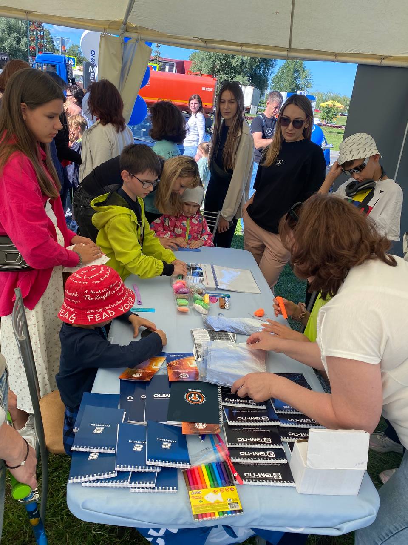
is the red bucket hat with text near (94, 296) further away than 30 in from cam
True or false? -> true
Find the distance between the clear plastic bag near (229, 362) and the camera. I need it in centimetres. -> 158.8 cm
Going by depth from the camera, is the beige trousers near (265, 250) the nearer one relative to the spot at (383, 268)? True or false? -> false
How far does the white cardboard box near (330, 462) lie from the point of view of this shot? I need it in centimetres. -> 119.1 cm
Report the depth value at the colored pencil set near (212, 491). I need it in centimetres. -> 120.1 cm
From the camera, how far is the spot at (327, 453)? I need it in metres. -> 1.185 m
